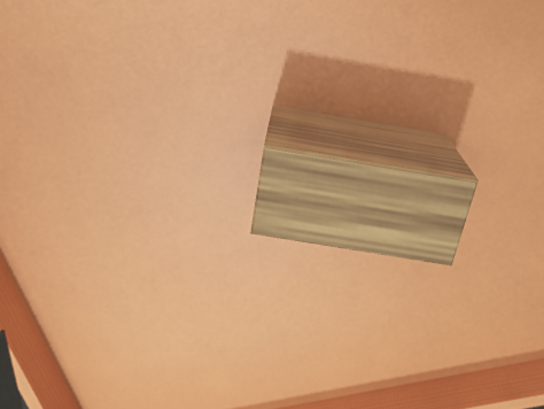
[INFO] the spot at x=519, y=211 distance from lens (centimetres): 22.2
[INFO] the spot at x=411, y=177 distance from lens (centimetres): 16.9
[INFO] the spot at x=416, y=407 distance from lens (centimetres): 24.4
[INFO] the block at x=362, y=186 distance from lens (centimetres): 17.1
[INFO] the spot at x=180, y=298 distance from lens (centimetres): 24.6
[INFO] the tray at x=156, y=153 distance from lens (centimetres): 22.0
